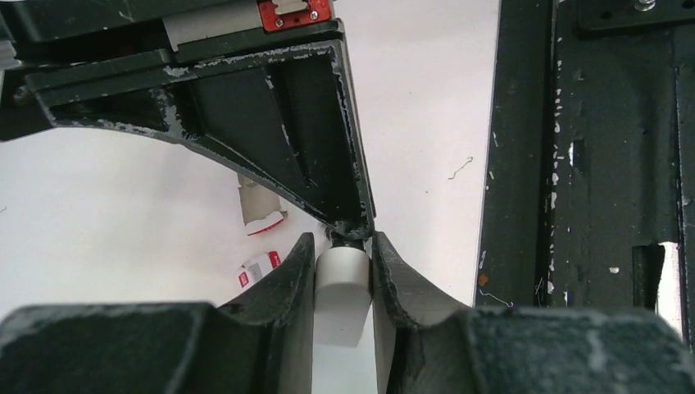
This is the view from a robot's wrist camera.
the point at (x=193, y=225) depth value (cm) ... 32.8
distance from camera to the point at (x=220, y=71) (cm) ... 10.7
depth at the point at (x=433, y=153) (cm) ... 25.6
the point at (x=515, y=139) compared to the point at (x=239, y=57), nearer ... point at (x=239, y=57)
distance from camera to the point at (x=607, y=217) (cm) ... 20.0
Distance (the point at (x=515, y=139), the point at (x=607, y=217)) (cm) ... 7.3
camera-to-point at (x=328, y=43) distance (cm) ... 10.3
